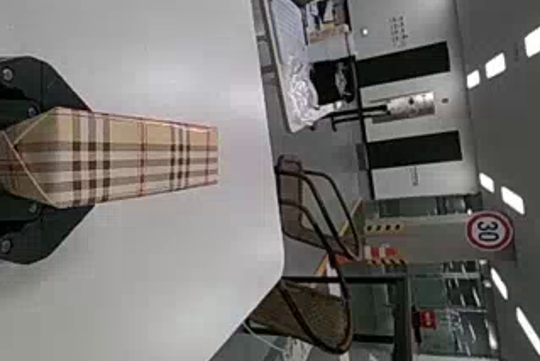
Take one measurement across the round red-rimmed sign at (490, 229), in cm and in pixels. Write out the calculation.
Real size ≈ 42.9 cm
Edge pixels: (490, 212), (490, 249)
Apparent size = 249 - 212 = 37 px
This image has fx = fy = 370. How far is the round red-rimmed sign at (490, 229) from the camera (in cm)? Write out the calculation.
Distance from the camera = focal length · real size / apparent size = 370 · 42.9 / 37 = 429.0 cm
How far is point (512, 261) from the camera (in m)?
6.735
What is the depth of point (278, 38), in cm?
109.7
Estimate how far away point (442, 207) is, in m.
9.441
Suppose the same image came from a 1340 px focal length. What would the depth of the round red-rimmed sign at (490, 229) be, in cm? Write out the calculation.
Distance from the camera = focal length · real size / apparent size = 1340 · 42.9 / 37 = 1553.7 cm
